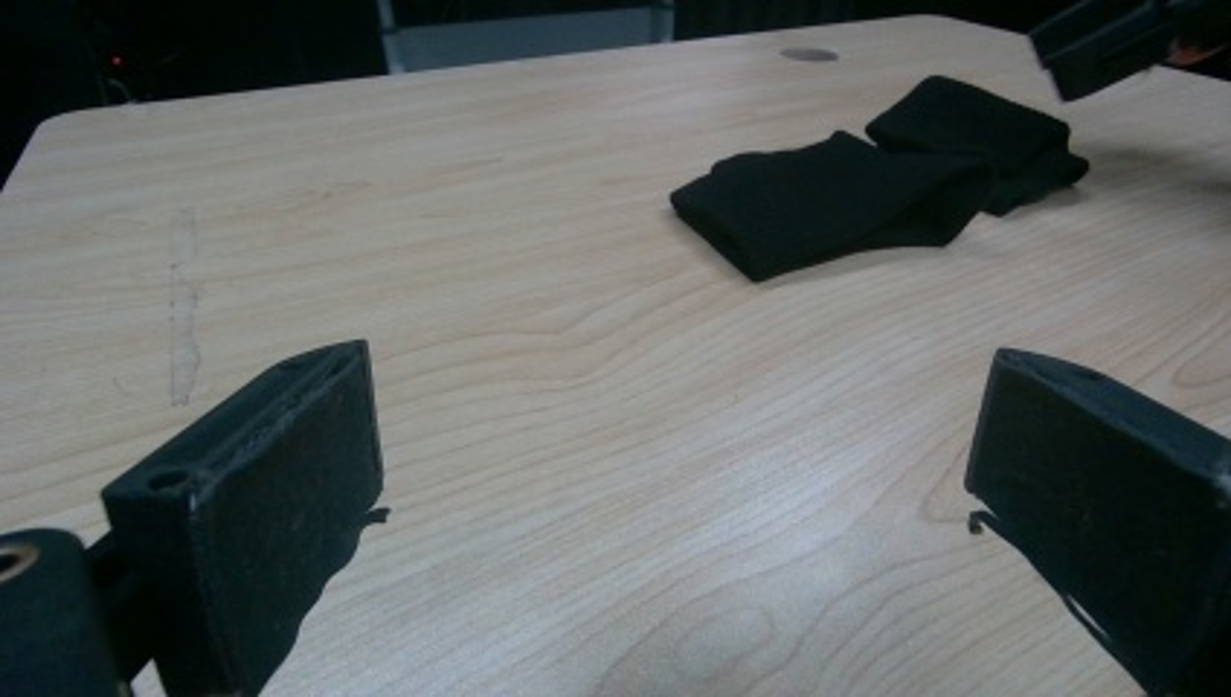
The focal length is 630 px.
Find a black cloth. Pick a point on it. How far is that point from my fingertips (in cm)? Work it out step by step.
Where the fingertips would meet: at (669, 390), depth ≈ 11.4 cm
Black cloth: at (950, 117), depth ≈ 33.1 cm
Forward = object depth - fingertip depth = 33.1 - 11.4 = 21.7 cm
Right of the fingertips ≈ 16.7 cm
Down from the fingertips ≈ -13.0 cm
Distance = √(forward² + right² + down²) = √(21.7² + 16.7² + (-13.0)²) = 30.3 cm
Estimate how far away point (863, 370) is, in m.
0.211
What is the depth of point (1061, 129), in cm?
32.1
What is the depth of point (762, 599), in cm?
14.5
